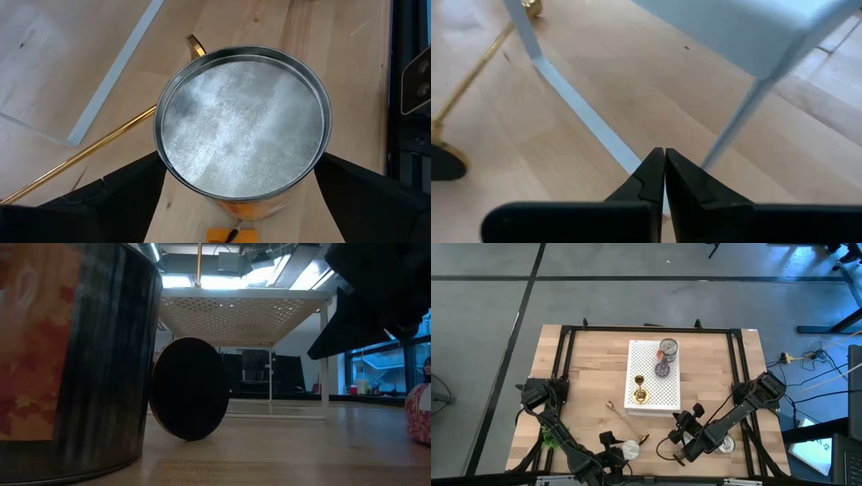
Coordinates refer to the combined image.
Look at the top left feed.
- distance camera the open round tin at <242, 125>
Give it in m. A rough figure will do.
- About 0.10m
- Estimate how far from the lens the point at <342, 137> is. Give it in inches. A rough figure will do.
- About 7in
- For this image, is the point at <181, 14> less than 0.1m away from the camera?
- Nope
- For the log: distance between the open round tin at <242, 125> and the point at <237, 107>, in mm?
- About 9mm
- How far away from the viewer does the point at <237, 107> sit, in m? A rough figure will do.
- About 0.10m
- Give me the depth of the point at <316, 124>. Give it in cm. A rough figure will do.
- About 9cm
